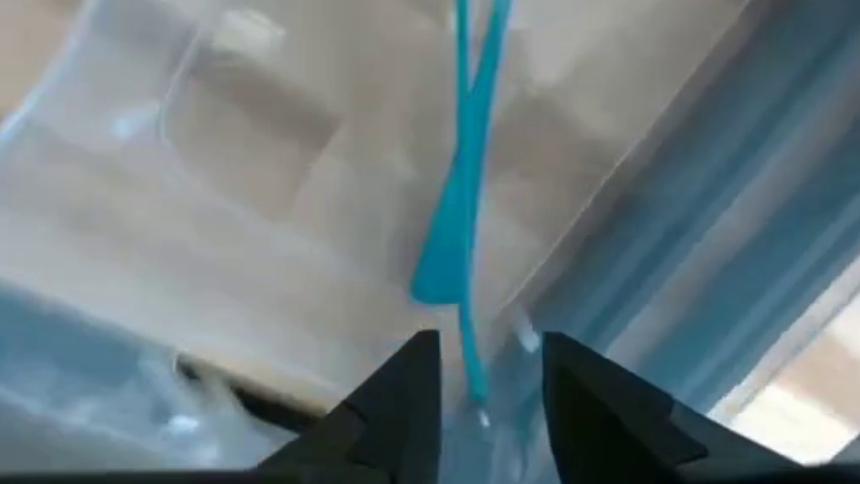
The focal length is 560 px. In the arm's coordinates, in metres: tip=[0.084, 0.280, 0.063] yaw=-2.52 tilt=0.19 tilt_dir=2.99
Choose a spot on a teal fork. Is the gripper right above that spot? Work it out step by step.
Teal fork: pixel (459, 205)
Spot straight below the gripper: (448, 210)
Offset right in the picture ≈ 0.003 m
Offset up in the picture ≈ 0.001 m
Picture right, in the arm's axes = (cos(yaw), sin(yaw)) = (cos(-2.52), sin(-2.52)) = (-0.813, -0.582)
Picture up, in the arm's axes = (-sin(yaw), cos(yaw)) = (0.582, -0.813)
Move = offset right · picture right + offset up · picture up = 0.003 · (-0.813, -0.582) + 0.001 · (0.582, -0.813) = (-0.002, -0.003) m
Goal = tip + move = (0.084, 0.280) + (-0.002, -0.003) = (0.082, 0.277) m
Length of the move = √((-0.002)² + (-0.003)²) = 0.004 m
Lined up (within 0.02 m)? 0.004 < 0.02, so yes
